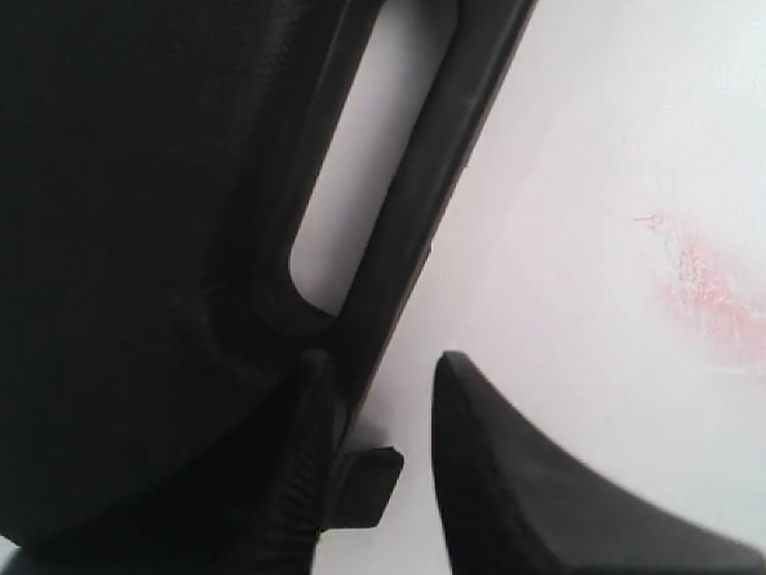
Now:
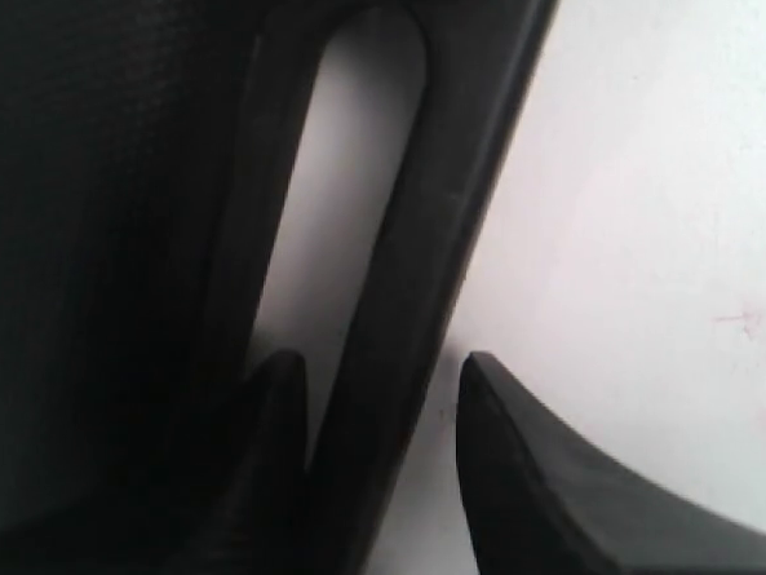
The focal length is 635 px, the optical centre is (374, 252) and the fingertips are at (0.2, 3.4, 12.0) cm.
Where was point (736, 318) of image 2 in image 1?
[647, 219]
